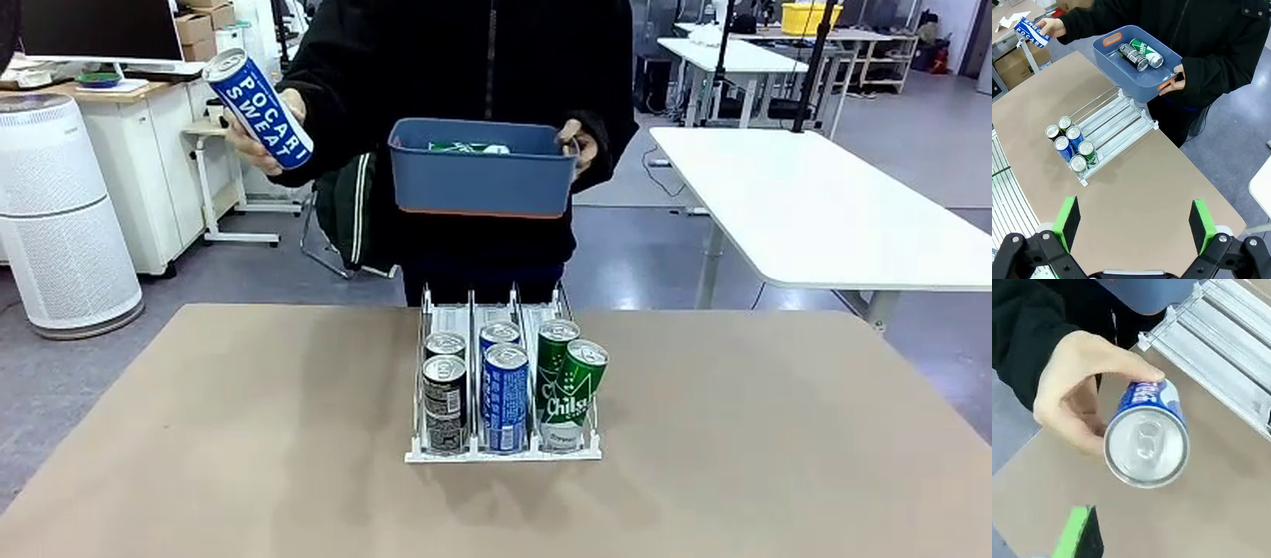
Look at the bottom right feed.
* **distance from camera to the point at (1230, 426):** 707 mm
* **depth of the point at (1139, 296):** 516 mm
* **Euclidean distance the point at (1230, 350) to the point at (1235, 494):** 261 mm
* **the point at (1230, 350) depth estimate:** 743 mm
* **spatial distance the point at (1118, 535) to the point at (1188, 396):** 269 mm
